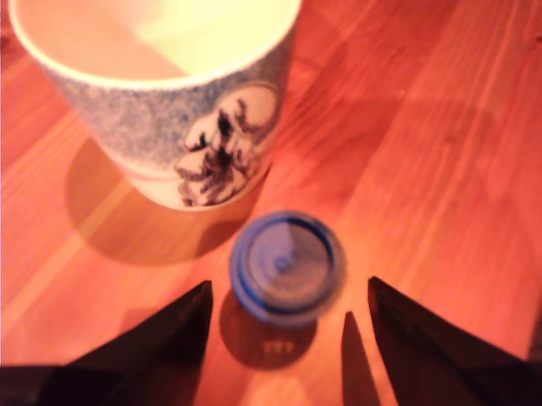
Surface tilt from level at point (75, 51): 83 deg
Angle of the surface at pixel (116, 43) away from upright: 9 deg
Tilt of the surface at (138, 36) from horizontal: 80 deg
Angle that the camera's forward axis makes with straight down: 27 deg
